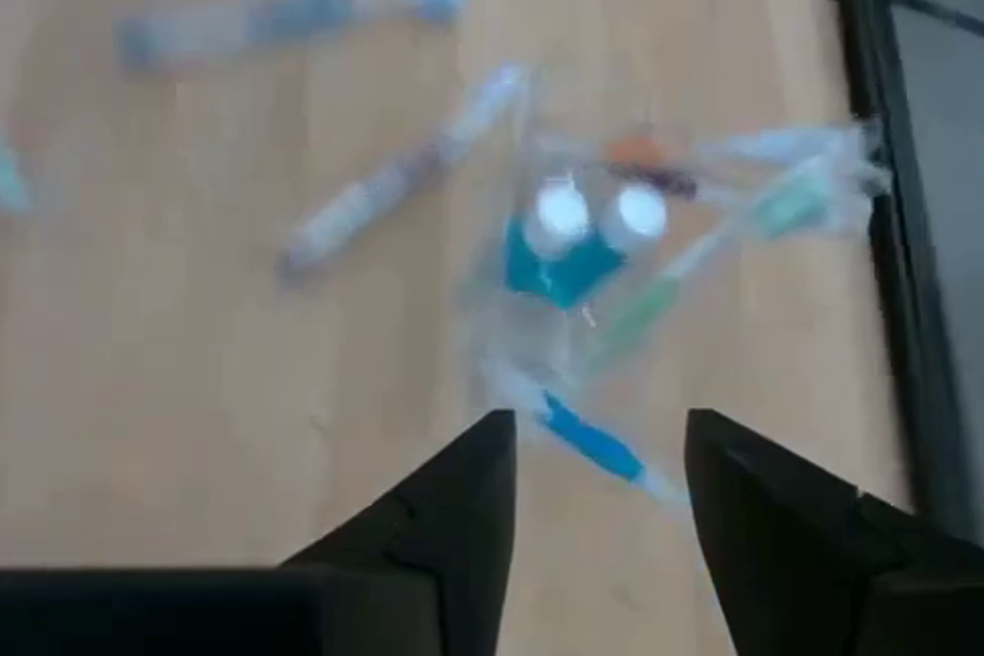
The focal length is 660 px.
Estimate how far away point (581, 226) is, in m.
0.257
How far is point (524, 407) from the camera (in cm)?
33.0
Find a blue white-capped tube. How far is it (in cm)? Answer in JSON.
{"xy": [201, 31], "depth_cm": 32.5}
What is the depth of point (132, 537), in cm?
25.9
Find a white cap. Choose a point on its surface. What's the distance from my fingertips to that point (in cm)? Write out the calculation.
Where the fingertips would meet: pixel (600, 434), depth ≈ 10.9 cm
White cap: pixel (636, 218), depth ≈ 26.9 cm
Ahead = object depth − fingertip depth = 26.9 − 10.9 = 16.0 cm
Right of the fingertips ≈ 3.0 cm
Down from the fingertips ≈ -6.1 cm
Distance = √(ahead² + right² + down²) = √(16.0² + 3.0² + (-6.1)²) = 17.4 cm
